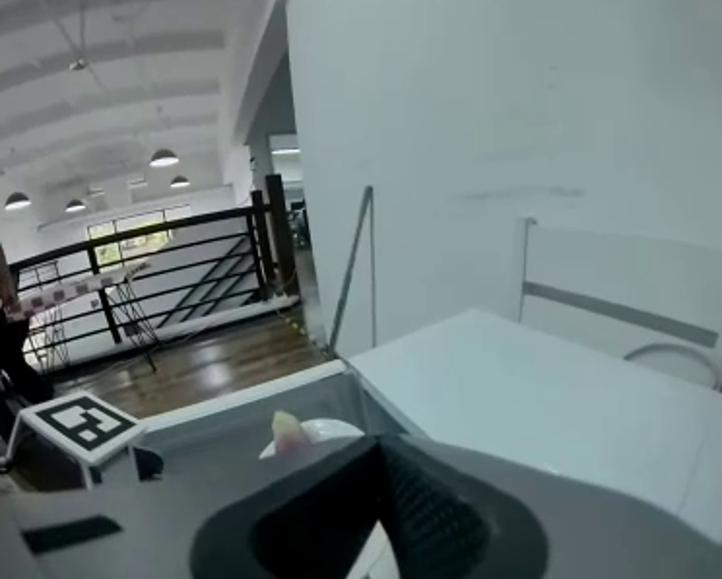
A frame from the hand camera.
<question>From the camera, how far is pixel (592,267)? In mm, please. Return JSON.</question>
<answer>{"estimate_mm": 347}</answer>
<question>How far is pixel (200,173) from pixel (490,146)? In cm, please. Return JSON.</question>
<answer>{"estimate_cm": 605.9}</answer>
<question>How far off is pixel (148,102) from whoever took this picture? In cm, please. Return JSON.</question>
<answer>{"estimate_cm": 384.5}</answer>
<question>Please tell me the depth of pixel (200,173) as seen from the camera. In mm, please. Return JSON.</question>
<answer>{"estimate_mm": 5131}</answer>
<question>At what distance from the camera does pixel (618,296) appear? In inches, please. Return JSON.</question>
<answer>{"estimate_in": 12.5}</answer>
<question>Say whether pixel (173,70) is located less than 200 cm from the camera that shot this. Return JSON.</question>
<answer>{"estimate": false}</answer>
